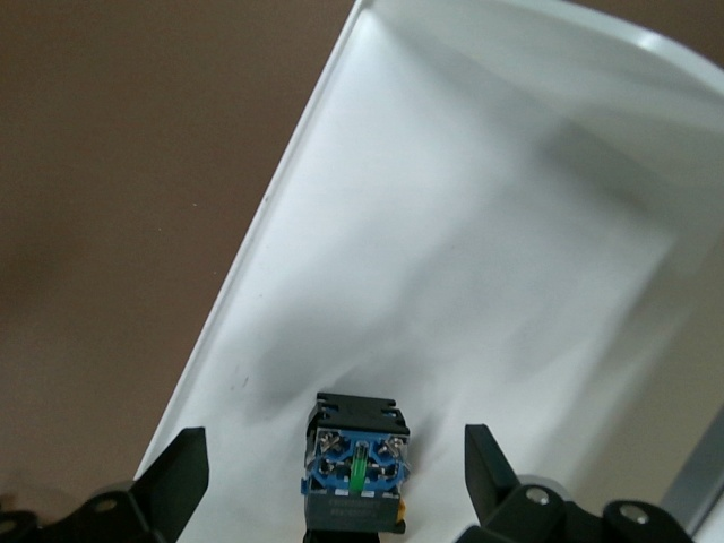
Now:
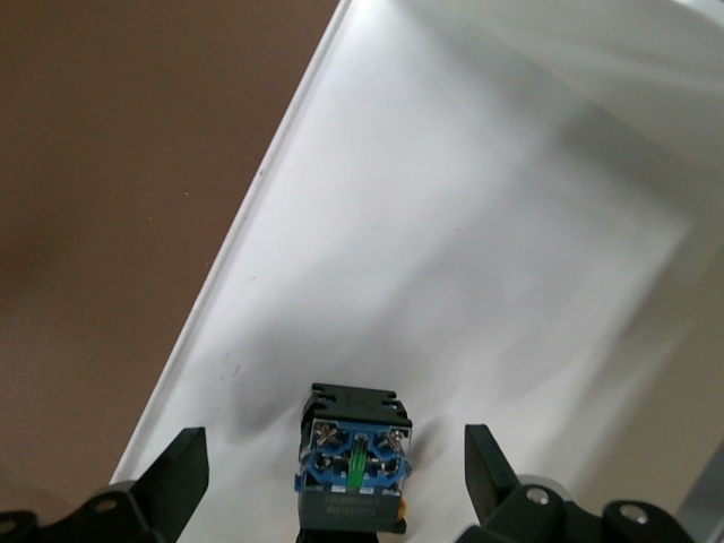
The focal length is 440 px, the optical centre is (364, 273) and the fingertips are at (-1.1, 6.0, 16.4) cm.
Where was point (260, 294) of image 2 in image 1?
[267, 309]
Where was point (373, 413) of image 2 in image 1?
[374, 422]
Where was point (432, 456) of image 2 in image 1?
[432, 457]
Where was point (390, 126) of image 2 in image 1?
[387, 151]
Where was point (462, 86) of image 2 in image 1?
[452, 112]
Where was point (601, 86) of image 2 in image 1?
[581, 110]
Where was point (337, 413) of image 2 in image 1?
[340, 422]
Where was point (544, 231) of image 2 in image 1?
[534, 239]
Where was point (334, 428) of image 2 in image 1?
[337, 436]
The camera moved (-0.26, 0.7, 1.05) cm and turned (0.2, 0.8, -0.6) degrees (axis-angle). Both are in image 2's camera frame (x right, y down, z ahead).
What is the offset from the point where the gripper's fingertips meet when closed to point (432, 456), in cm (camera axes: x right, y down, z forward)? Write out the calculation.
In image 1: (432, 457)
Lens distortion: small
Corrected for the turn = (432, 457) rotated by (-0.2, -0.8, 0.6) degrees = (424, 459)
Parallax in x = 424 - 432 = -8 px, too small to triangulate
Estimated depth ≈ 17.8 cm
Right of the camera = (x - centre x) · depth / focal length = (432 - 364) · 17.8 / 440 = 2.8 cm
Down from the camera = (y - centre y) · depth / focal length = (456 - 273) · 17.8 / 440 = 7.4 cm
Offset = (right, down, depth) - fingertips = (2.8, 7.4, 17.8) - (-1.1, 6.0, 16.4) = (3.9, 1.4, 1.4) cm
Between the fingers? maybe
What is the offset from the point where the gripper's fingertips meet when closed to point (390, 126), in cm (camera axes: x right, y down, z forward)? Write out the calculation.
In image 1: (387, 151)
Lens distortion: small
Corrected for the turn = (387, 151) rotated by (-0.2, -0.8, 0.6) degrees = (382, 153)
Parallax in y = 153 - 126 = 27 px
Pixels from centre = 153 - 273 = -120 px
Depth = (focal length · move down - pixels from centre · move ahead) / parallax = (440 · 0.7 - (-120) · 1.05) / 27 = (308 - (-126)) / 27 = 434 / 27 = 16.1 cm
Right of the camera = (x - centre x) · depth / focal length = (390 - 364) · 16.1 / 440 = 1.0 cm
Down from the camera = (y - centre y) · depth / focal length = (126 - 273) · 16.1 / 440 = -5.4 cm
Offset = (right, down, depth) - fingertips = (1.0, -5.4, 16.1) - (-1.1, 6.0, 16.4) = (2.1, -11.4, -0.3) cm
Between the fingers? no
